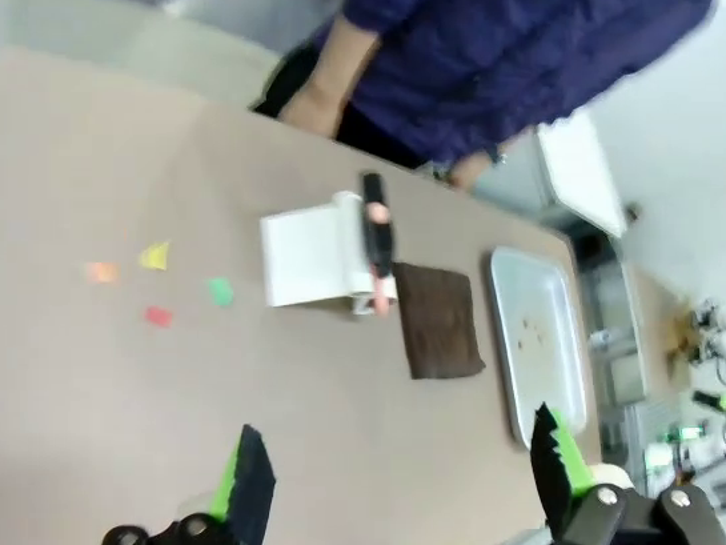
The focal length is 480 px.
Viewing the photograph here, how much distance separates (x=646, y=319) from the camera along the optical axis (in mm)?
2001

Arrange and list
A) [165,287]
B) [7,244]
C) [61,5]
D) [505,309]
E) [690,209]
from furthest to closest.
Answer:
[690,209], [61,5], [505,309], [165,287], [7,244]

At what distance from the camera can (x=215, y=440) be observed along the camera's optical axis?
41.9cm

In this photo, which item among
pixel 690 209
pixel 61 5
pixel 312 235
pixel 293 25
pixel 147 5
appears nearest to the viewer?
pixel 312 235

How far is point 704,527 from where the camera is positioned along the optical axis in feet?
0.230

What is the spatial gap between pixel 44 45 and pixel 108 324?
1.476m

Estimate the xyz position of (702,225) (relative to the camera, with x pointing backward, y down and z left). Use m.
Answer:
(-3.178, -0.425, -2.704)

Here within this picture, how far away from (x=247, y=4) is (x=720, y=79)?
110.11 inches

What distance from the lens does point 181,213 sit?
0.466 metres

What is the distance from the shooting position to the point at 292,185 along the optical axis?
58.1cm

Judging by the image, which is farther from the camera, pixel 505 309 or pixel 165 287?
pixel 505 309

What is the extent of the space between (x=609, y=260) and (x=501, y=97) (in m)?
3.395

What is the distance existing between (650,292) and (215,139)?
234.7 centimetres

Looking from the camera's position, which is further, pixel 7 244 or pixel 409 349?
pixel 409 349

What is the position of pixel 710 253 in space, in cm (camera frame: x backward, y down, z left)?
(-311.3, -20.0, -273.5)

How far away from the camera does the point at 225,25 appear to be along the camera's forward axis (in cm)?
185.9

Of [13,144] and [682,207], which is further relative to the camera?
[682,207]

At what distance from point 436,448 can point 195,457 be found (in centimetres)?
34.3

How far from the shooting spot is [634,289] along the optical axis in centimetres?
197.4

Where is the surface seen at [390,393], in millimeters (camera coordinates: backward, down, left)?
(-591, 152, -35)

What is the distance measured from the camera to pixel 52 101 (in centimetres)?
39.4

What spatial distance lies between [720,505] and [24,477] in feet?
9.996

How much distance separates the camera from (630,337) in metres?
2.027
